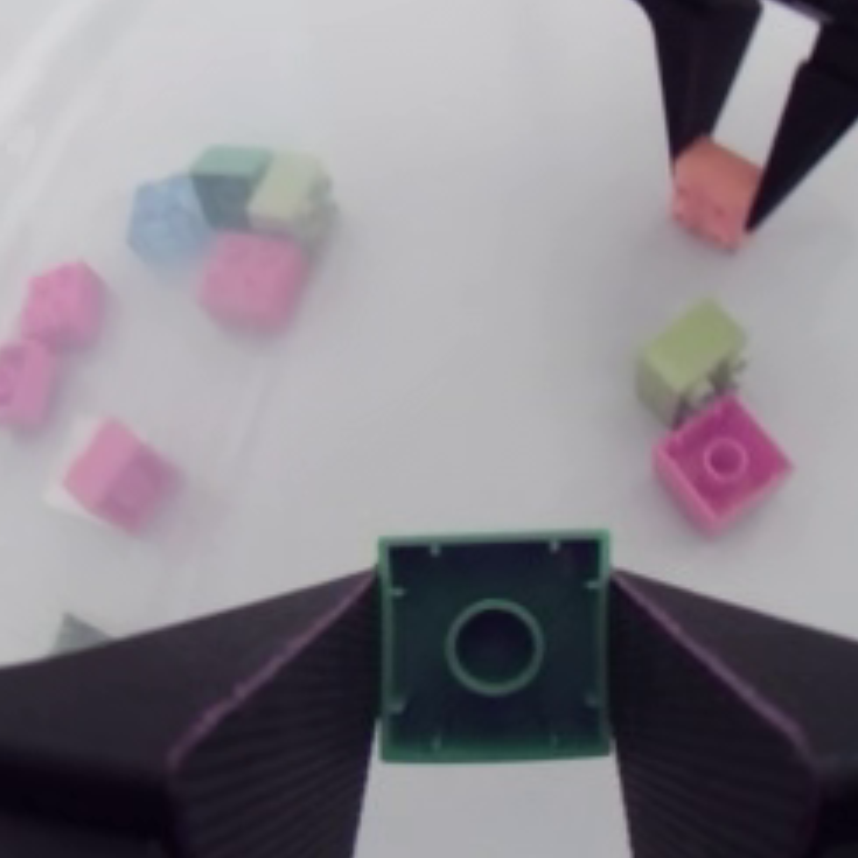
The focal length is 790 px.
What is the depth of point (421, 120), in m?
0.34
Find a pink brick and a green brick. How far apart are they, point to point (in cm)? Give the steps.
Pink brick: pixel (723, 467), depth ≈ 24.1 cm
Green brick: pixel (691, 355), depth ≈ 24.0 cm
Difference in the image plane ≈ 3.7 cm
Depth difference = 24.1 − 24.0 = 0.1 cm
Distance = √(difference in the image plane² + depth difference²) = √(3.7² + 0.1²) = 3.7 cm
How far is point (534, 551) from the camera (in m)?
0.12
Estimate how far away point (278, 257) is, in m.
0.29
